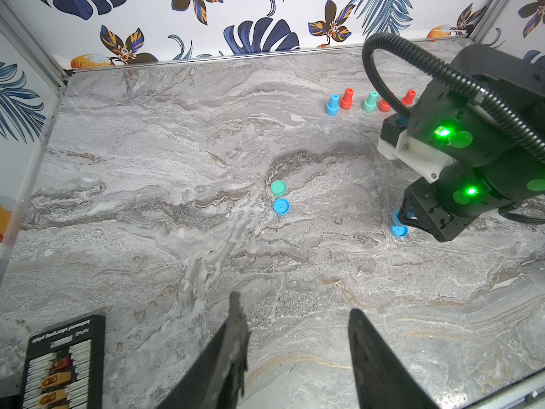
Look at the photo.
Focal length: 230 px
Fingertips to the black card at pixel (63, 361), what's the distance in inches? Roughly is fine.
13 in
